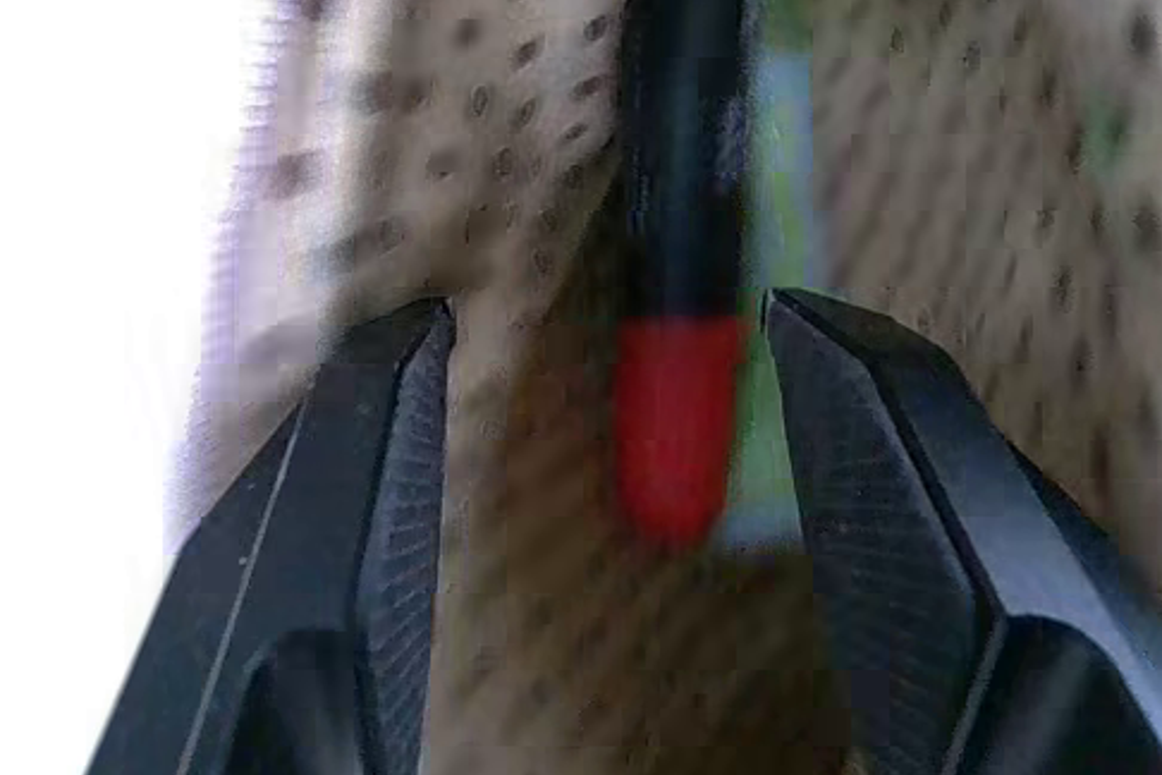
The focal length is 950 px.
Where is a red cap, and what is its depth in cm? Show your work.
Position in the image: (675, 367)
Endpoints: (660, 542), (682, 318)
Apparent size = sqrt((682 - 660)^2 + (542 - 318)^2) = 225 px
Actual size: about 3.3 cm
Distance from the camera = focal length * actual size / apparent size = 950 * 3.3 / 225 = 13.9 cm
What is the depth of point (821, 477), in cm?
8.4
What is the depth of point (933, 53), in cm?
13.2
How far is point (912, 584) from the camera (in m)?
0.065
